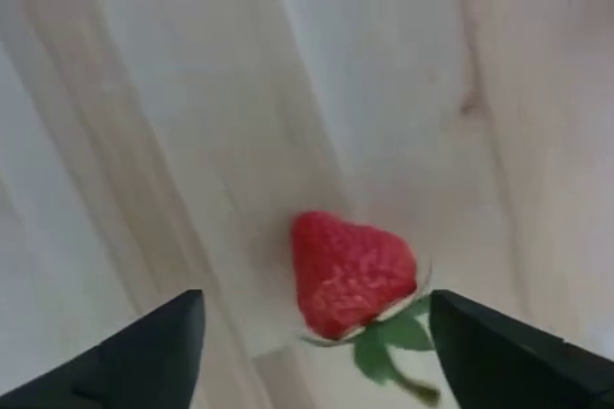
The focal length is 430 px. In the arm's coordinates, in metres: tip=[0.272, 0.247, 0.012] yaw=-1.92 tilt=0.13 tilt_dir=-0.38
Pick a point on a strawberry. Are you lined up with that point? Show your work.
Strawberry: at (353, 258)
Going straight down, the gripper lands at: (330, 308)
Error right in the image: about 0.005 m
Error up in the image: about 0.012 m
Image right, in the arm's axes = (cos(yaw), sin(yaw)) = (cos(-1.92), sin(-1.92)) = (-0.342, -0.940)
Image up, in the arm's axes = (-sin(yaw), cos(yaw)) = (0.940, -0.342)
Move = error right * image right + error up * image up = 0.005 * (-0.342, -0.940) + 0.012 * (0.940, -0.342) = (0.010, -0.009) m
New position = tip + move = (0.272, 0.247) + (0.010, -0.009) = (0.282, 0.238) m
Length of the move = sqrt(0.010^2 + (-0.009)^2) = 0.013 m
Lined up (within 0.02 m)? 0.013 < 0.02, so yes
